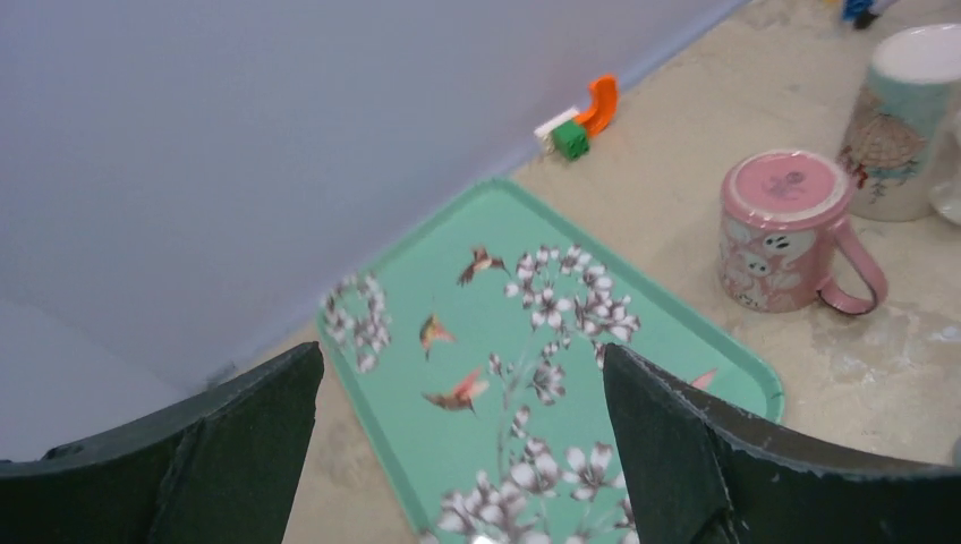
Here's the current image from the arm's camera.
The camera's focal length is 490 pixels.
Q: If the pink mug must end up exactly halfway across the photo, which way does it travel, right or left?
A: left
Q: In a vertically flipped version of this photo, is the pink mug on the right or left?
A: right
